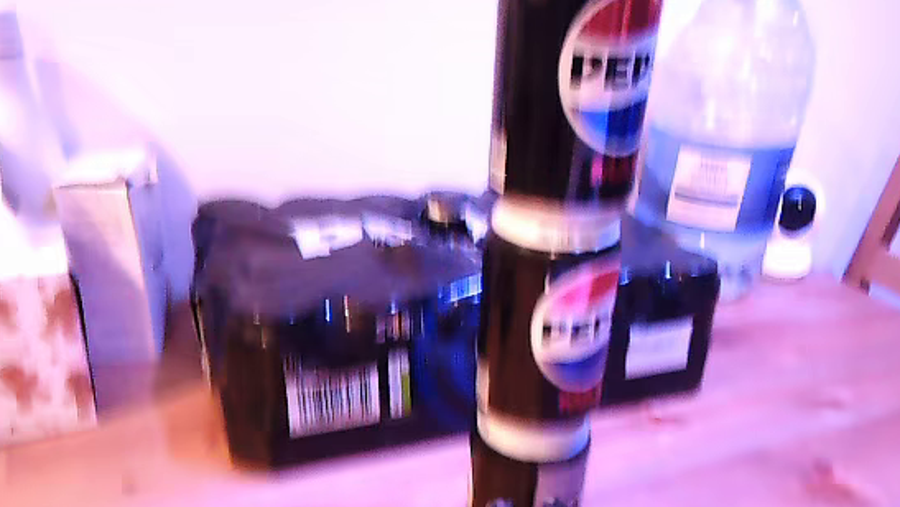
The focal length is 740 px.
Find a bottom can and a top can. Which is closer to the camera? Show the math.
Bottom can: at (528, 484), depth ≈ 37.8 cm
Top can: at (576, 15), depth ≈ 27.5 cm
Compare the depths: 27.5 < 37.8
Closer to the camera: top can
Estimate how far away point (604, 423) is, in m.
0.60
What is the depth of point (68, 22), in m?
0.57
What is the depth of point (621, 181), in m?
0.32
